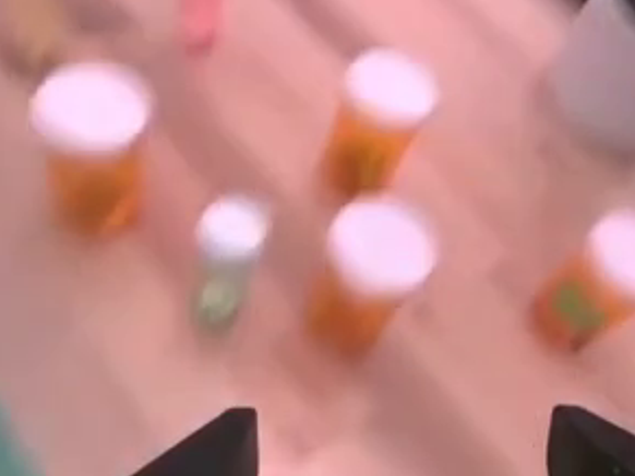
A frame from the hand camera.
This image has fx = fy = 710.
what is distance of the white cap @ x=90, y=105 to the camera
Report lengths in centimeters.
28.4
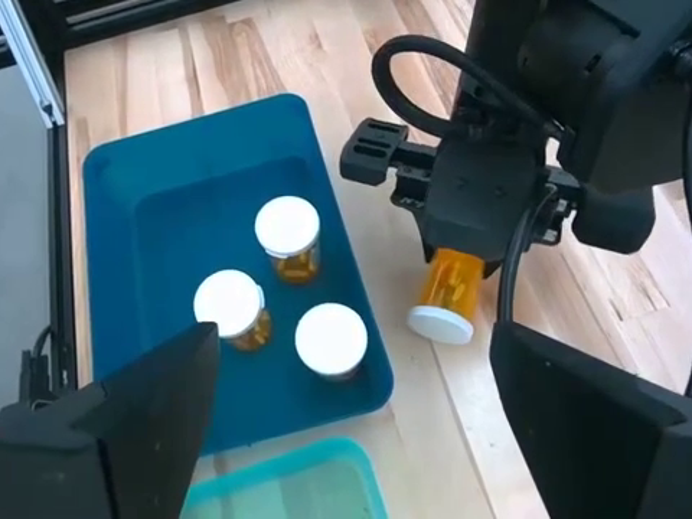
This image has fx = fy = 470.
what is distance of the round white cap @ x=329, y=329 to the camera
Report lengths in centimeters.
29.1
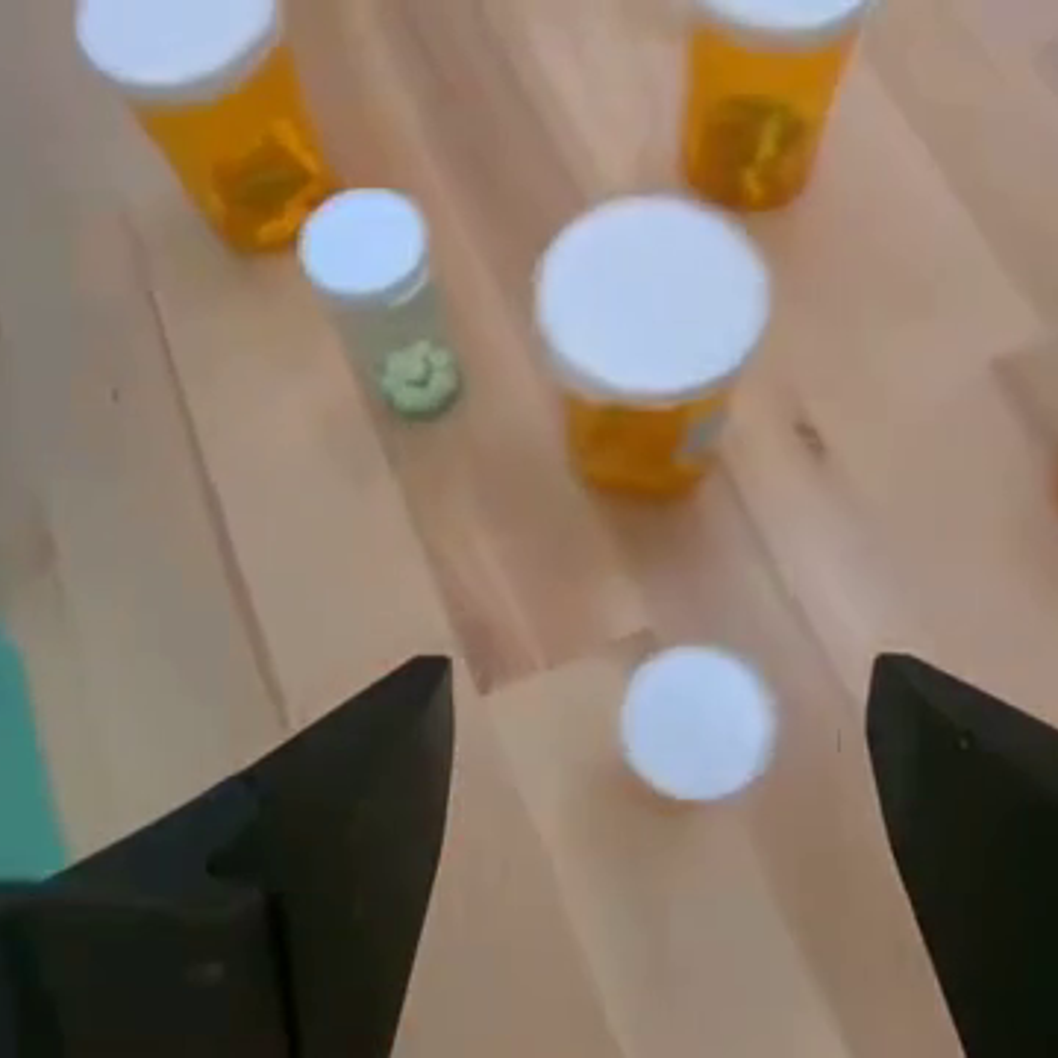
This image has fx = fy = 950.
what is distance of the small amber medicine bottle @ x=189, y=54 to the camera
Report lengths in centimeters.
20.5
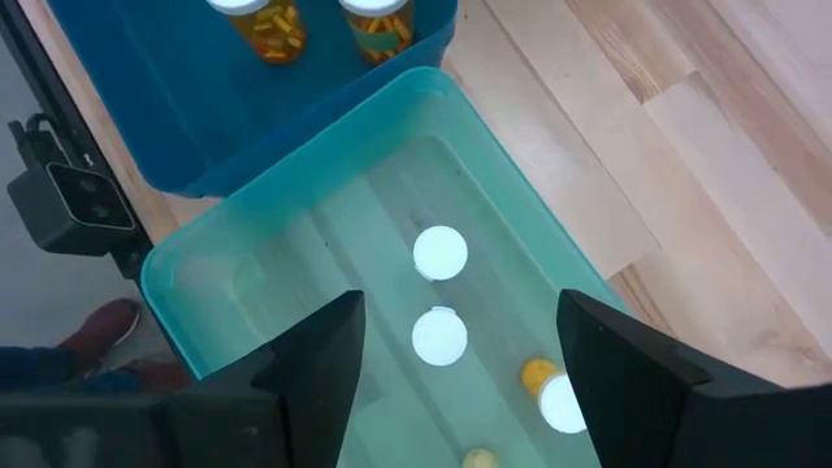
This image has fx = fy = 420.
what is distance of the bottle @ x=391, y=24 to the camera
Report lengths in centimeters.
23.3
